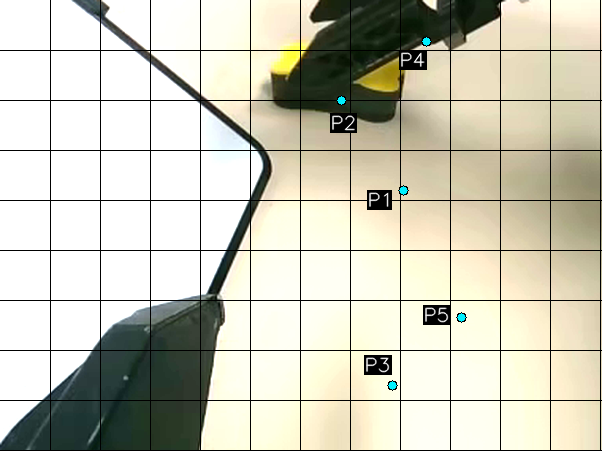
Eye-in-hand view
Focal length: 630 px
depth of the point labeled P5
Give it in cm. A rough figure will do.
24 cm
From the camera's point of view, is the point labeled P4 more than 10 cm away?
Yes
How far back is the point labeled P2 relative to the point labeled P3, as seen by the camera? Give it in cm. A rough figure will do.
10 cm
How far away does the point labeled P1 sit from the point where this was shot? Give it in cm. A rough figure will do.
29 cm
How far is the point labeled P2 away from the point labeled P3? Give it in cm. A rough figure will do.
16 cm
